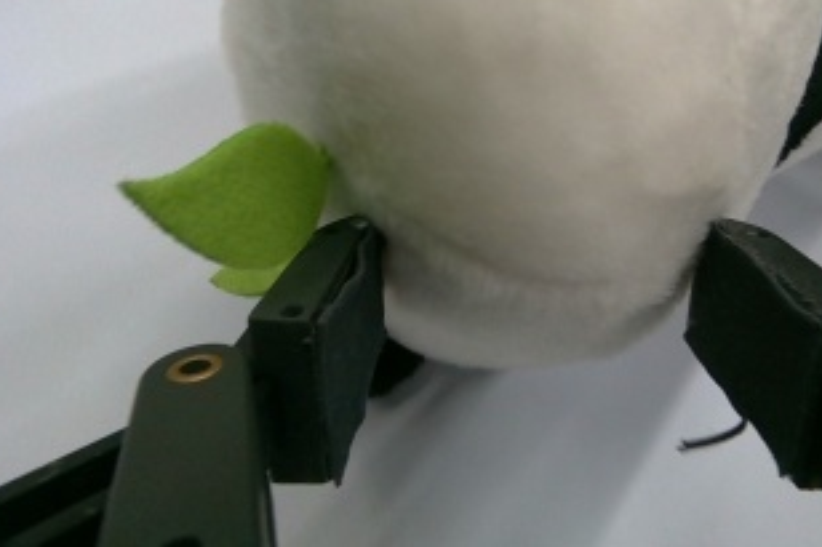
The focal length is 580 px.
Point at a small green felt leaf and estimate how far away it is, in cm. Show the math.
Location: (238, 204)
Opposite edges: (174, 234), (327, 166)
Size in pixels = √((327 - 174)² + (234 - 166)²) = 167 px
Physical size ≈ 2.6 cm
Distance from the camera = focal length × physical size / size in pixels = 580 × 2.6 / 167 = 9.0 cm
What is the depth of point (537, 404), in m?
0.158
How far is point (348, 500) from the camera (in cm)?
13.0
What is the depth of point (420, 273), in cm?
9.7
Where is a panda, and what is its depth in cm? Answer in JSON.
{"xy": [556, 73], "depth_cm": 8.0}
